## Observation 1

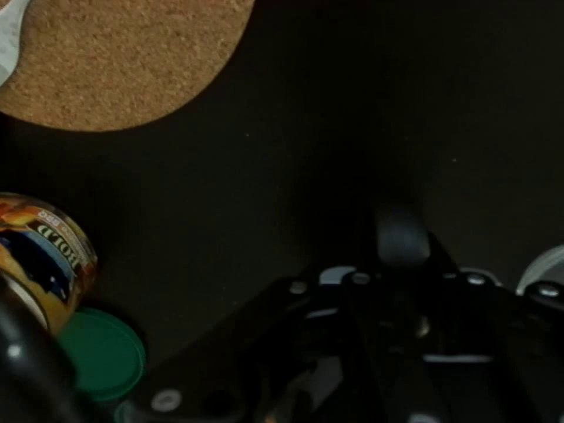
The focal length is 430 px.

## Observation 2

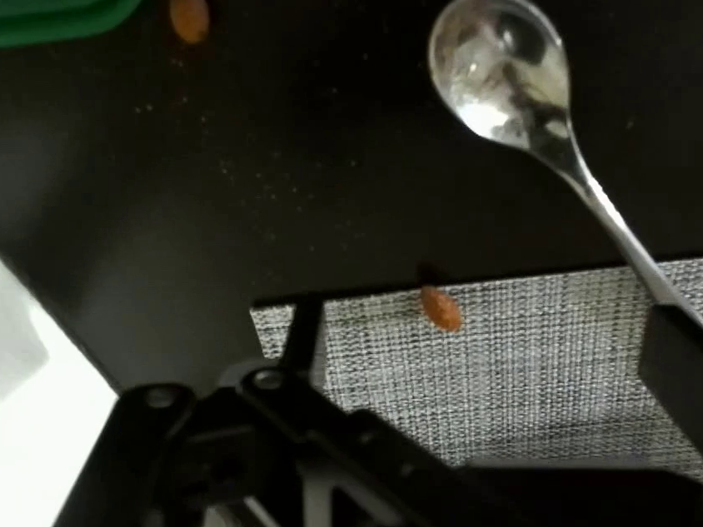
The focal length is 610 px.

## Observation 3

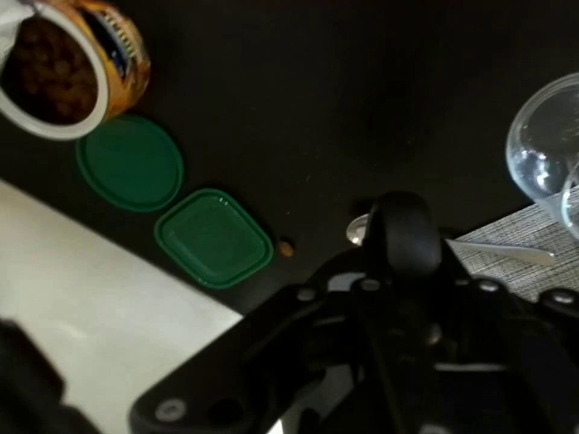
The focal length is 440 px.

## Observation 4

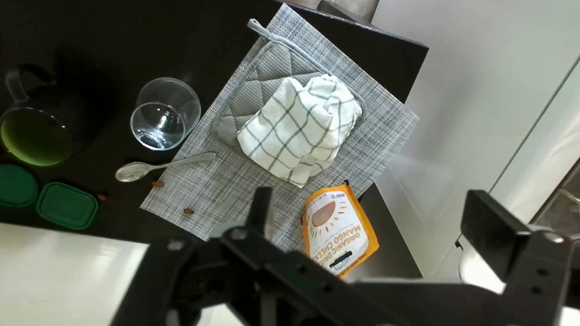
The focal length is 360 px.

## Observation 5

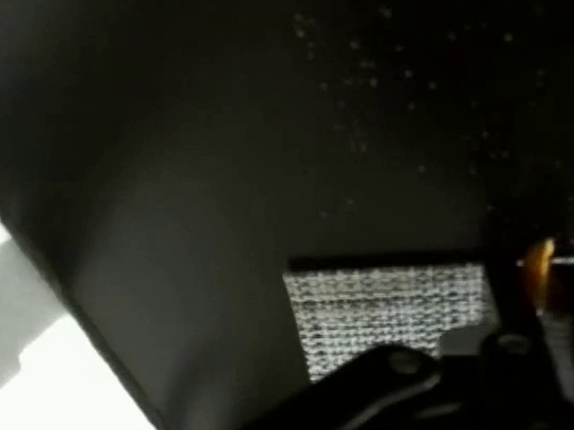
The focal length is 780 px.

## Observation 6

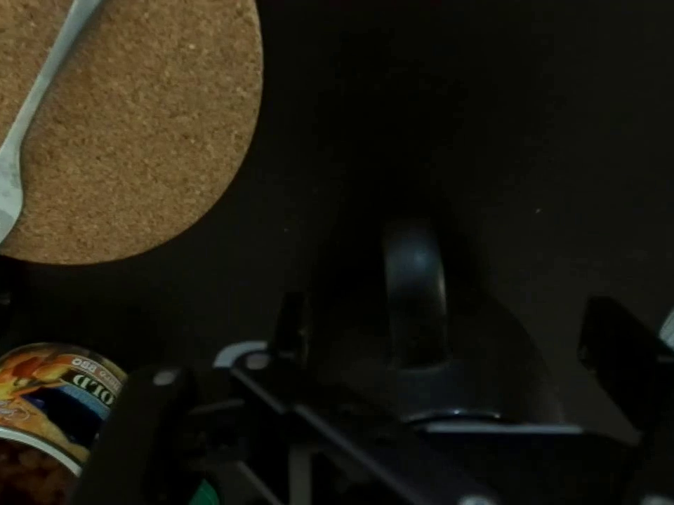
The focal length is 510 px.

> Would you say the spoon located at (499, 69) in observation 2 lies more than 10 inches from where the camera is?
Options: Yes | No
No
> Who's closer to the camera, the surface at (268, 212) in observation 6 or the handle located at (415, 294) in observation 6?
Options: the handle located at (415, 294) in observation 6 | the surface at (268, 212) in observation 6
the handle located at (415, 294) in observation 6
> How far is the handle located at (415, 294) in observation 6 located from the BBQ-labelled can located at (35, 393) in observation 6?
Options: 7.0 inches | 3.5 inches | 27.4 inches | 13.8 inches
7.0 inches
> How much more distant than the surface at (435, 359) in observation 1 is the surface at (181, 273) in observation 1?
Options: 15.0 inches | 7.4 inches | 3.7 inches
7.4 inches
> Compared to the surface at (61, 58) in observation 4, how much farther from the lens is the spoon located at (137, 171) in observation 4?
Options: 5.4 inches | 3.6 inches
3.6 inches
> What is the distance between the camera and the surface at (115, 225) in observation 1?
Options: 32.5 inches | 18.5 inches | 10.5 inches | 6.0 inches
10.5 inches
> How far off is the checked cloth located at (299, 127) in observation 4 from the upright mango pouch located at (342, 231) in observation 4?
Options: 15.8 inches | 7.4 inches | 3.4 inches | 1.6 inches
7.4 inches
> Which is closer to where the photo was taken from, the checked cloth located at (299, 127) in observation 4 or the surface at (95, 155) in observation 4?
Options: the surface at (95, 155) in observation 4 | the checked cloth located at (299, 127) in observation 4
the checked cloth located at (299, 127) in observation 4
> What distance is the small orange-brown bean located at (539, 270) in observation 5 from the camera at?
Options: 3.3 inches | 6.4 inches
6.4 inches
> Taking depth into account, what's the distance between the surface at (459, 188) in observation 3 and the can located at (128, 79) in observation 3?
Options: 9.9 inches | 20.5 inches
9.9 inches
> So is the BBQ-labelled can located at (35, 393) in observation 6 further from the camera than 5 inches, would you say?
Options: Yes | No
Yes
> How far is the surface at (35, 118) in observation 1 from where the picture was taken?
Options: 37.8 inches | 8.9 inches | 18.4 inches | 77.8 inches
8.9 inches
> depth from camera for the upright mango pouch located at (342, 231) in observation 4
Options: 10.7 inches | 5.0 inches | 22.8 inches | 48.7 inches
22.8 inches
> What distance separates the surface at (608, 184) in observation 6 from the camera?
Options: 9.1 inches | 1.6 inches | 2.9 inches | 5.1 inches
9.1 inches
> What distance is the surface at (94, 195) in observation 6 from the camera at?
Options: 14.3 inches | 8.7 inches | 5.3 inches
8.7 inches
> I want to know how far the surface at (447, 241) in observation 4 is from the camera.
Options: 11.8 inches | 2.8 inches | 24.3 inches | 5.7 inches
24.3 inches
